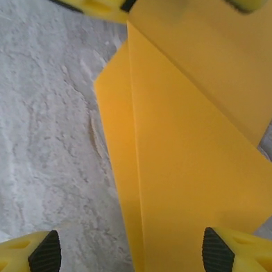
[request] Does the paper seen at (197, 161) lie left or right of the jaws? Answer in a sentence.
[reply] In this image, the paper seen at (197, 161) sits on the gripper's right.
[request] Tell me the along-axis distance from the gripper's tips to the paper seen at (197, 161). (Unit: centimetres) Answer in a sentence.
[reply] The forward offset of the paper seen at (197, 161) from the gripper's fingertips along the tool axis is 4.7 centimetres.
